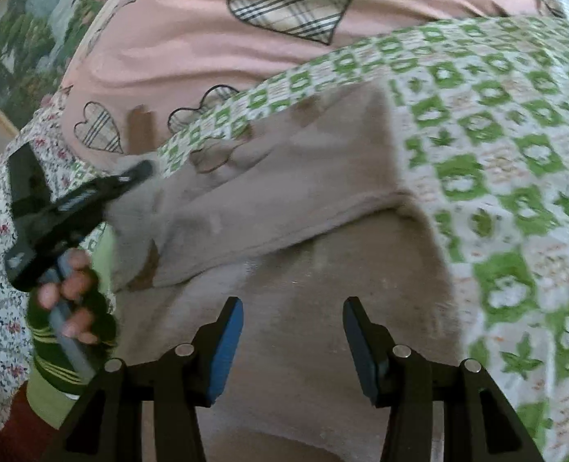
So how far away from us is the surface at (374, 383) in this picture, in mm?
66

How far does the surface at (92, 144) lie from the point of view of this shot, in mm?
563

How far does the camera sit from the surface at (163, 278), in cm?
31

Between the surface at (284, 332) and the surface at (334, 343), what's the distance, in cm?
5

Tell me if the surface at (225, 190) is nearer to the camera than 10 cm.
nope

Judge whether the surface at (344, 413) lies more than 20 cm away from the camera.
nope

